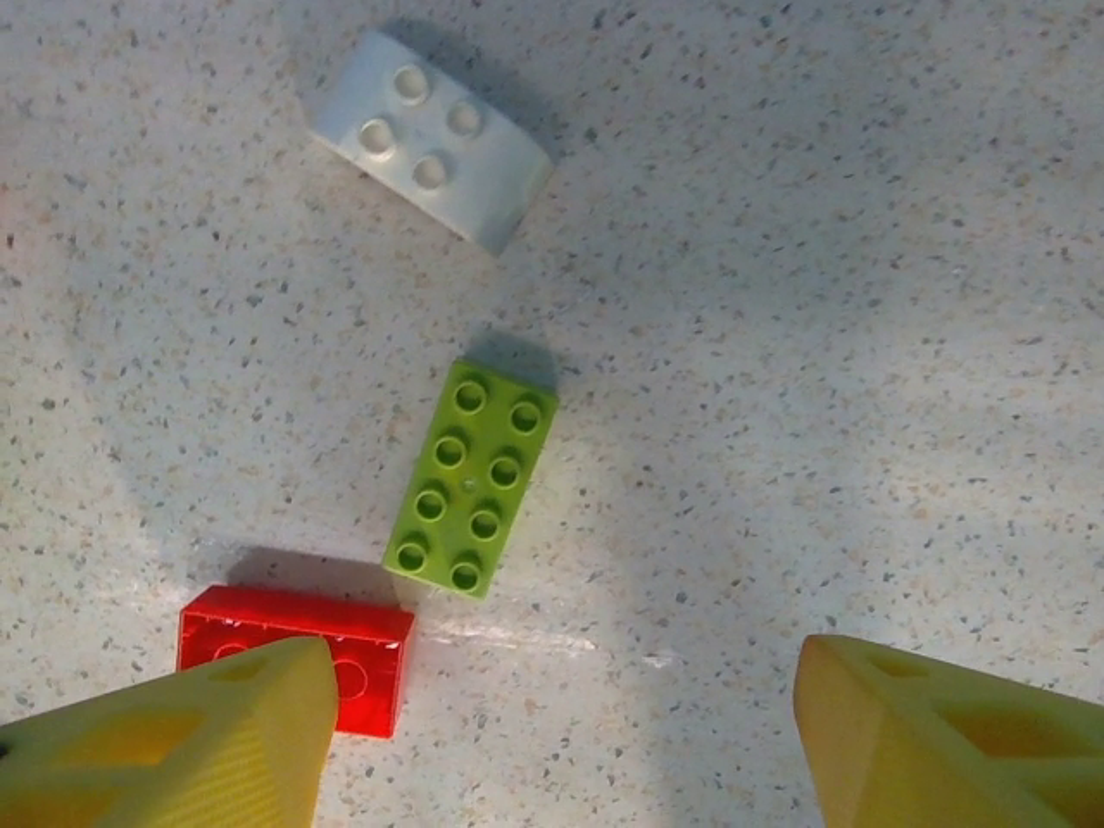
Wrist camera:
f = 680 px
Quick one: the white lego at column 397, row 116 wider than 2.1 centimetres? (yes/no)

yes

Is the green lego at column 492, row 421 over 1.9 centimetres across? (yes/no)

yes

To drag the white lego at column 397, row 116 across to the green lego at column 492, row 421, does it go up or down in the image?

down

